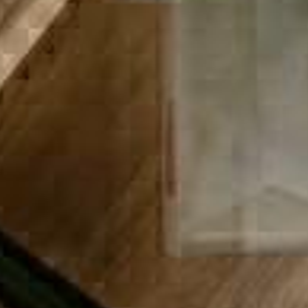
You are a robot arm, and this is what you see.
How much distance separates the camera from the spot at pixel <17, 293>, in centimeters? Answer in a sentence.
The camera sees the spot at pixel <17, 293> at a depth of 34.3 centimeters.
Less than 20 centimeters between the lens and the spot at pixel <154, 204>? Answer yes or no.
no
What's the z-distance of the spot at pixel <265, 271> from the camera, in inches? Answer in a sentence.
The spot at pixel <265, 271> has a depth from the camera of 16.0 inches.
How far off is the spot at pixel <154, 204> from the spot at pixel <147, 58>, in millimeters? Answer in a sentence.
The real-world distance between the spot at pixel <147, 58> and the spot at pixel <154, 204> is approximately 64 millimeters.
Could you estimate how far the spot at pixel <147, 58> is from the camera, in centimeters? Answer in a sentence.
In this image, the depth of the spot at pixel <147, 58> is roughly 42.8 centimeters.
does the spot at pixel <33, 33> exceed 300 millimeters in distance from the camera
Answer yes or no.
yes
